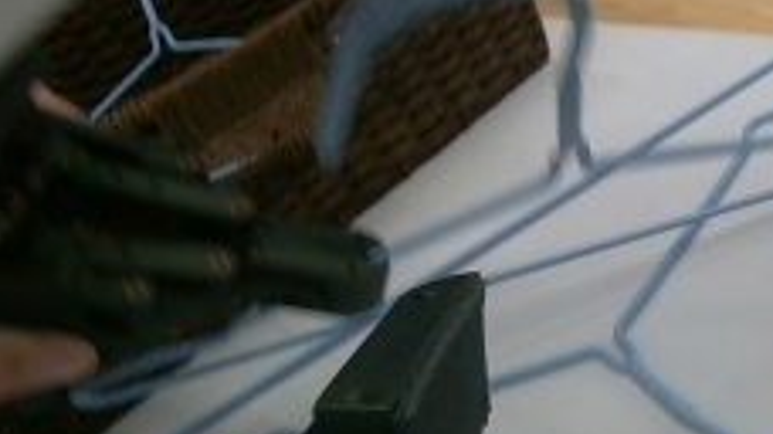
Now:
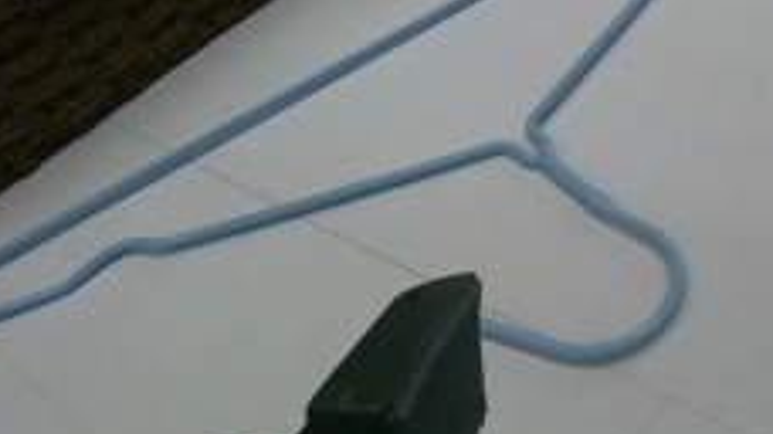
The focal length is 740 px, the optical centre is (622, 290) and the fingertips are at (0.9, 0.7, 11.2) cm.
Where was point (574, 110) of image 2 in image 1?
[655, 317]
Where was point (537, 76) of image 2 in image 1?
[622, 286]
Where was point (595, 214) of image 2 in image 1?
[677, 418]
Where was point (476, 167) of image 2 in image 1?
[573, 370]
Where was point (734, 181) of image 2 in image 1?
out of view
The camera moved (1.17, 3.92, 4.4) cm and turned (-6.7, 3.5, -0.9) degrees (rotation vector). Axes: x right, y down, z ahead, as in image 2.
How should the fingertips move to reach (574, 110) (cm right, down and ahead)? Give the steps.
In image 1: (655, 317)
Lens distortion: small
Without the rotation = (655, 317) rotated by (6.7, -3.5, 0.9) degrees = (610, 230)
Disparity in y = 230 - 110 = 120 px
Pixels from centre = 230 - 290 = -60 px
Depth = (focal length · move down - pixels from centre · move ahead) / disparity = (740 · 3.92 - (-60) · 4.4) / 120 = (2900.8 - (-264)) / 120 = 3164.8 / 120 = 26.4 cm
Right of the camera = (x - centre x) · depth / focal length = (574 - 622) · 26.4 / 740 = -1.7 cm
Down from the camera = (y - centre y) · depth / focal length = (110 - 290) · 26.4 / 740 = -6.4 cm
From the fingertips = (right, down, depth) - fingertips = (-1.7, -6.4, 26.4) - (0.9, 0.7, 11.2) = (-2.6, -7.1, 15.2) cm
Between the fingers? no
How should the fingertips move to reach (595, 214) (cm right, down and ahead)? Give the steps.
In image 1: (677, 418)
Lens distortion: small
Without the rotation = (677, 418) rotated by (6.7, -3.5, 0.9) degrees = (630, 330)
Disparity in y = 330 - 214 = 116 px
Pixels from centre = 330 - 290 = 40 px
Depth = (focal length · move down - pixels from centre · move ahead) / disparity = (740 · 3.92 - 40 · 4.4) / 116 = (2900.8 - 176) / 116 = 2724.8 / 116 = 23.5 cm
Right of the camera = (x - centre x) · depth / focal length = (595 - 622) · 23.5 / 740 = -0.9 cm
Down from the camera = (y - centre y) · depth / focal length = (214 - 290) · 23.5 / 740 = -2.4 cm
From the fingertips = (right, down, depth) - fingertips = (-0.9, -2.4, 23.5) - (0.9, 0.7, 11.2) = (-1.8, -3.1, 12.3) cm
Between the fingers? no
